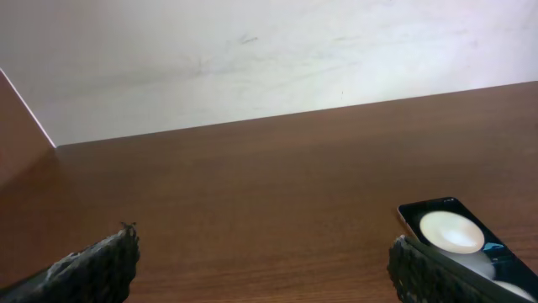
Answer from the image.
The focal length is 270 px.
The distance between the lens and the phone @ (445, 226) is 28.9cm.
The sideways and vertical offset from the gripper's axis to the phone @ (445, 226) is 18.9cm right and 12.6cm down.
